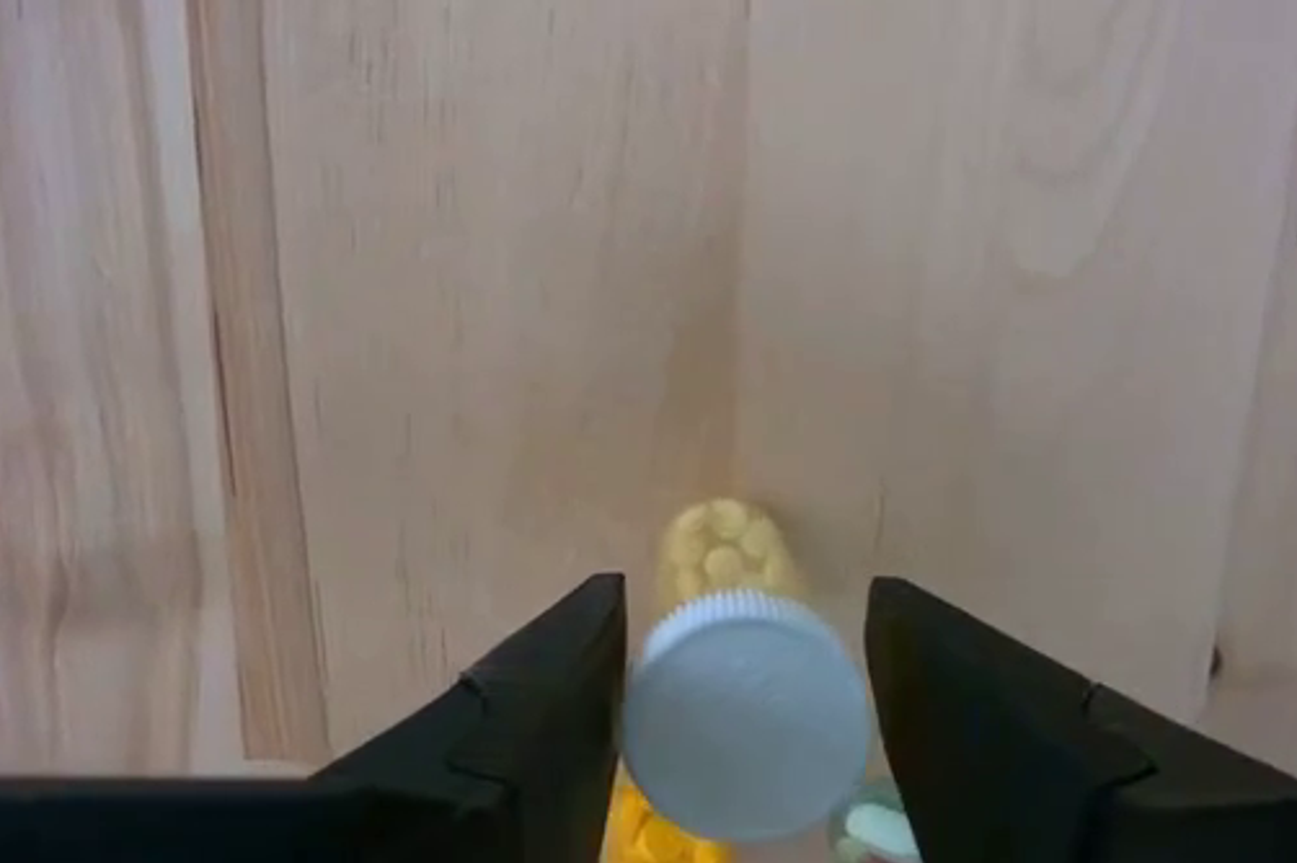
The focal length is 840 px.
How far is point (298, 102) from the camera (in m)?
0.130
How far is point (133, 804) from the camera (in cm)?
3.4
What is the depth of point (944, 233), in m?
0.135
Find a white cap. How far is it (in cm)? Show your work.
Pixel: (745, 706)
Edge pixels: (746, 590), (746, 841)
Apparent size = 841 - 590 = 251 px
Actual size ≈ 2.7 cm
Distance = focal length · actual size / apparent size = 840 · 2.7 / 251 = 9.0 cm
